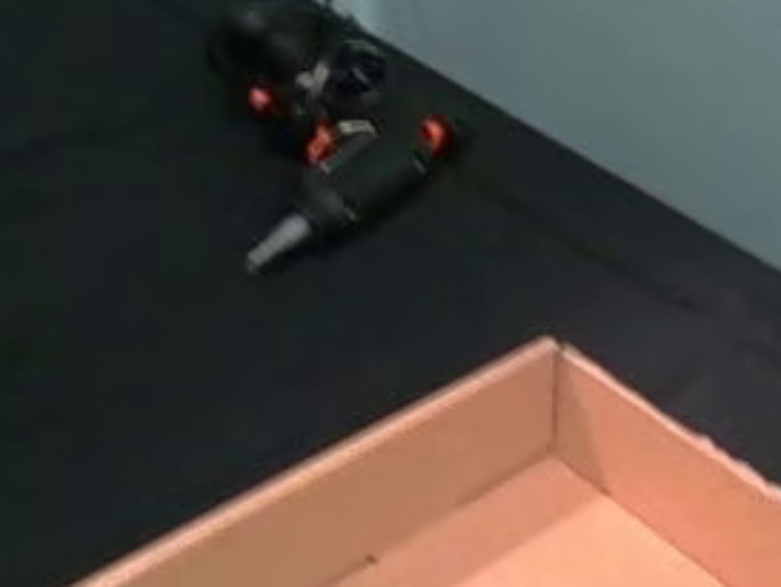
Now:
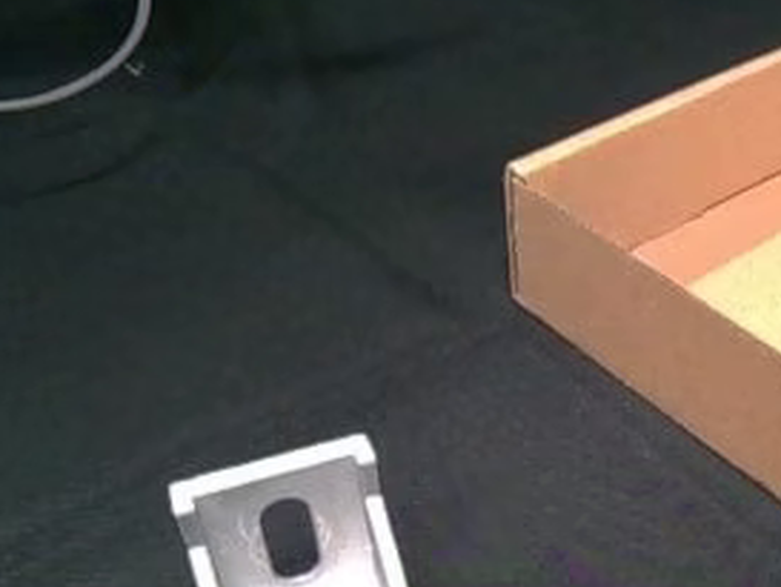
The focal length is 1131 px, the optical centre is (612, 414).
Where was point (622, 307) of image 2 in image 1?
out of view
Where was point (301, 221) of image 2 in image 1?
out of view
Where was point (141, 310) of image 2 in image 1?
out of view
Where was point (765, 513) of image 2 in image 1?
out of view
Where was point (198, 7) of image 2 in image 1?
out of view
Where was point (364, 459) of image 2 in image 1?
out of view
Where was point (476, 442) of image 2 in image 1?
out of view
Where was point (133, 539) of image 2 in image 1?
out of view
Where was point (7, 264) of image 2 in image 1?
out of view
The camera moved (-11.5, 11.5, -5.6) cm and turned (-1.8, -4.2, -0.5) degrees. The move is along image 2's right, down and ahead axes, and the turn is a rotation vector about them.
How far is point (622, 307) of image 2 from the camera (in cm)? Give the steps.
In image 1: out of view, so can't triangulate
Depth: about 26.3 cm
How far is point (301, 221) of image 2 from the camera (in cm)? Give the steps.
In image 1: out of view, so can't triangulate
Depth: about 32.2 cm
